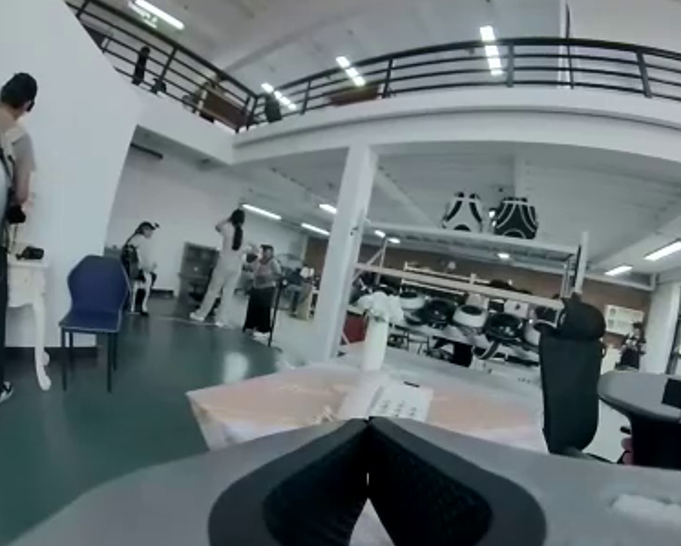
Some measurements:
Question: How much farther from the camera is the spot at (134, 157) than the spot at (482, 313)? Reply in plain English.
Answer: Subtracting the depth of the spot at (482, 313) from that of the spot at (134, 157) gives 1.68 metres.

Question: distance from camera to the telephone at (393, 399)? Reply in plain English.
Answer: The camera is separated from the telephone at (393, 399) by 0.57 metres.

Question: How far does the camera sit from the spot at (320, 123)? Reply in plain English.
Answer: The range from the camera to the spot at (320, 123) is 2.96 metres.

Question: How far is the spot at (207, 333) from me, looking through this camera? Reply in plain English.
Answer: The photo places the spot at (207, 333) at a depth of 3.38 metres.

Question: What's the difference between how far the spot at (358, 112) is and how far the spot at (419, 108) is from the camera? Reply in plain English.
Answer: Depth-wise, the spot at (358, 112) exceeds the spot at (419, 108) by 0.40 metres.

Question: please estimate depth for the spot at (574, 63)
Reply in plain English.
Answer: Measured from the camera, the spot at (574, 63) is 1.70 metres away.

